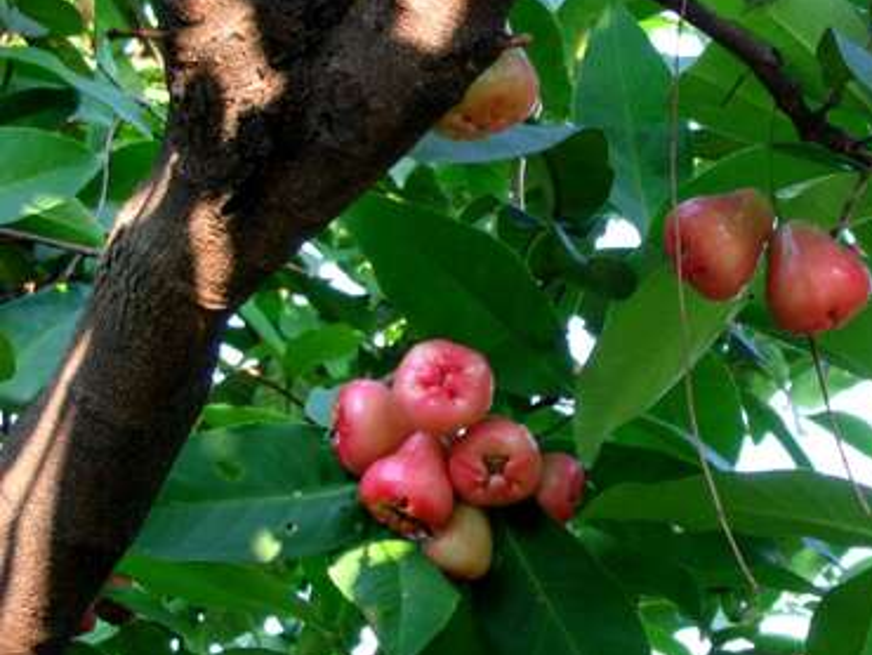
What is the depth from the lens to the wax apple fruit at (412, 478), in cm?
111.9
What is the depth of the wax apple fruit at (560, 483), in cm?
116.9
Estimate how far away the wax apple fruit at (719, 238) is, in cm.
106.5
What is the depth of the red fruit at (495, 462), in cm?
113.8
